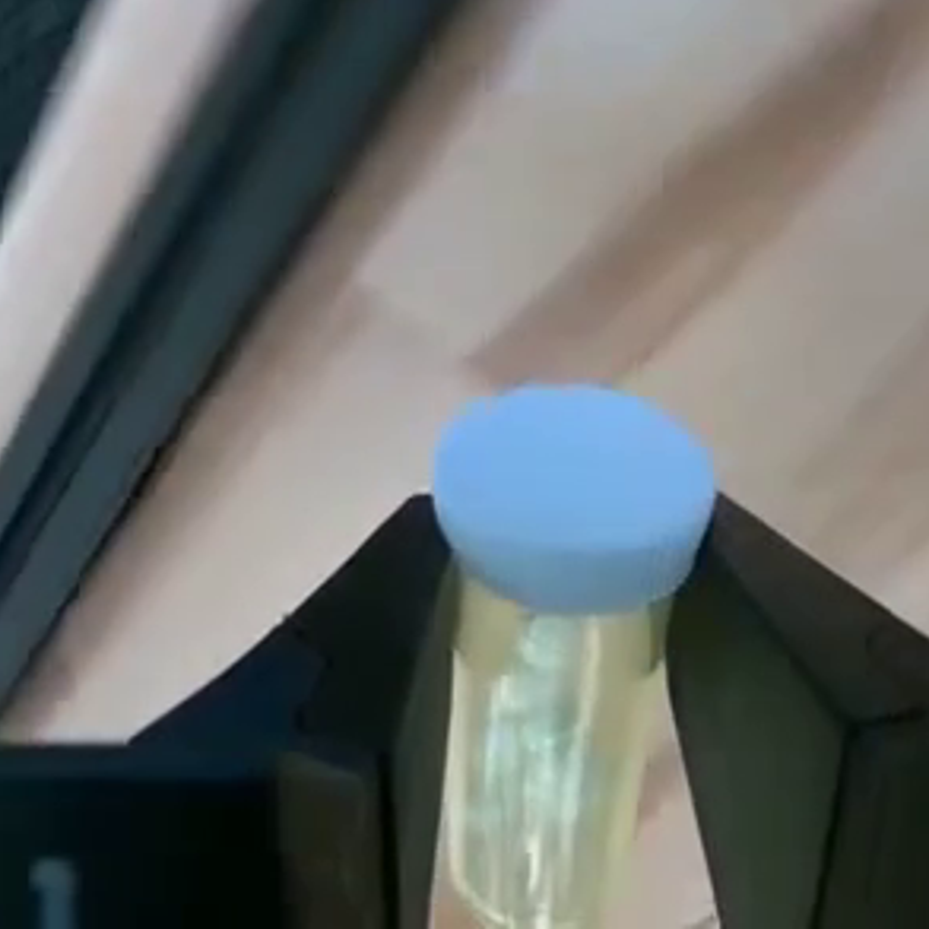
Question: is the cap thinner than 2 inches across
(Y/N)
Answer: Y

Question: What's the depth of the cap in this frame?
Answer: 3.7 inches

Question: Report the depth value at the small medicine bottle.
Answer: 3.9 inches

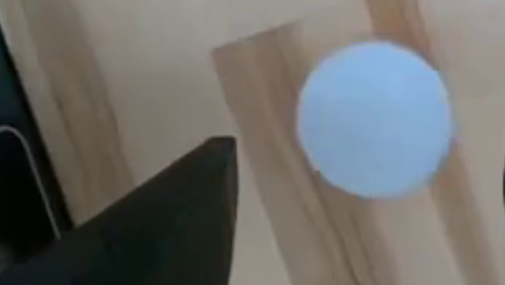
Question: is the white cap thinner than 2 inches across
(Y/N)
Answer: Y

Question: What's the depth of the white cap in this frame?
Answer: 4.5 inches

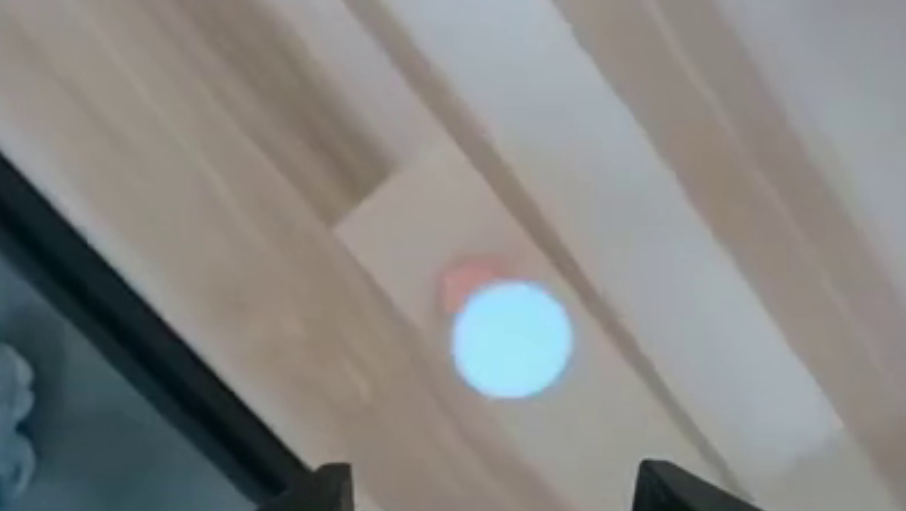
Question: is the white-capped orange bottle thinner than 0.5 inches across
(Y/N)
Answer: N

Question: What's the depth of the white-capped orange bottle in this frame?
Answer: 6.4 inches

